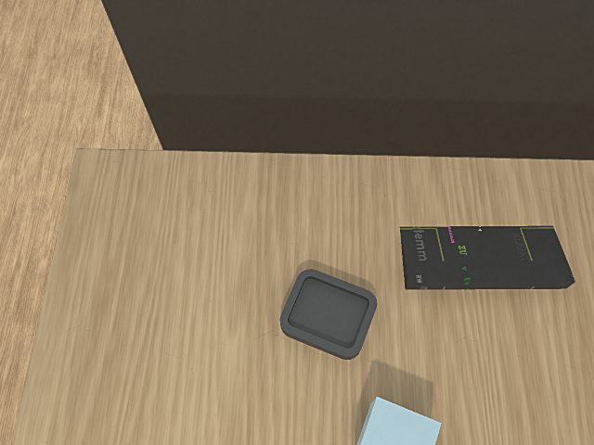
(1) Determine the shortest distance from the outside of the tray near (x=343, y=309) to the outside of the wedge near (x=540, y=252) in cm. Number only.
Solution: 3.4
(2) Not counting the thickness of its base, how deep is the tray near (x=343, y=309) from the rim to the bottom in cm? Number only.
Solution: 0.8
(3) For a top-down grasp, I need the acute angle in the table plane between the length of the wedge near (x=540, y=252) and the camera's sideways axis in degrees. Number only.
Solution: 0
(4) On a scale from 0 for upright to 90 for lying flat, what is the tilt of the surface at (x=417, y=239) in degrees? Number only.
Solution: 72
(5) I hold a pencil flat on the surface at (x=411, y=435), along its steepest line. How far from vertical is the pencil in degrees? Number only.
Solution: 90
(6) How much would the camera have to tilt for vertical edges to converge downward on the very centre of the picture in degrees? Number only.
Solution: 24
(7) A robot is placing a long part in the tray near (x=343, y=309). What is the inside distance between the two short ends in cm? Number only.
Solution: 6.6
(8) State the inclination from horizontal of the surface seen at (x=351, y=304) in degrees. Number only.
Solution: 0
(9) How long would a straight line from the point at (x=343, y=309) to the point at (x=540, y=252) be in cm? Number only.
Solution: 20.3
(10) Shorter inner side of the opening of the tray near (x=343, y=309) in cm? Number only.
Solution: 5.3
